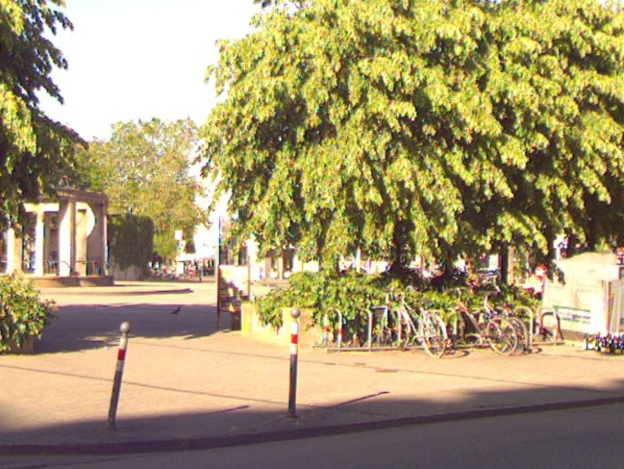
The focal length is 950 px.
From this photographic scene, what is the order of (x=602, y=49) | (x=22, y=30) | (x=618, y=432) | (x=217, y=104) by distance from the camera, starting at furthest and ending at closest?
(x=602, y=49), (x=217, y=104), (x=22, y=30), (x=618, y=432)

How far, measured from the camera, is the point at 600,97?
19279 millimetres

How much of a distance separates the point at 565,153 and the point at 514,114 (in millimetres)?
1875

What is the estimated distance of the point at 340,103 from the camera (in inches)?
644

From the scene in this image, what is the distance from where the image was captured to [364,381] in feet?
39.4

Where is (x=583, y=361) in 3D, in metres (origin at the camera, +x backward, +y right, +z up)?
(-14.97, 3.97, -1.83)

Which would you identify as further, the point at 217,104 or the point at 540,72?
the point at 540,72

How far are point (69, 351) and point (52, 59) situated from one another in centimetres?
443

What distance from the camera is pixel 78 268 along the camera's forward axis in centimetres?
4005

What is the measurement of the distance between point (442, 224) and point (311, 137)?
2701 mm

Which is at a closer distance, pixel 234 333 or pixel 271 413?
pixel 271 413

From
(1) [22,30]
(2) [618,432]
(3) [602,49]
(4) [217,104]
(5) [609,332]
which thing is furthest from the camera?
(3) [602,49]

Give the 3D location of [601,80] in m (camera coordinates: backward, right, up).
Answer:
(-18.34, 5.16, 2.69)

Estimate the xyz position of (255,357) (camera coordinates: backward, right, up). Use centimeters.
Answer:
(-1383, -85, -173)

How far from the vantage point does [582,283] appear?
1816 cm

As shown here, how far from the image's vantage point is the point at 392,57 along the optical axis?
52.1ft

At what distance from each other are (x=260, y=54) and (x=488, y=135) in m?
4.14

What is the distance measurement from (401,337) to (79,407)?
7.57m

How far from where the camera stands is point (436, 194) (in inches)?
642

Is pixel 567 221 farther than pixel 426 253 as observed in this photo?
Yes

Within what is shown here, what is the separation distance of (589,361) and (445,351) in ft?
6.79

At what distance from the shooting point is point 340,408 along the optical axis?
32.4 feet

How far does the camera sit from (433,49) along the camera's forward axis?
1776 centimetres
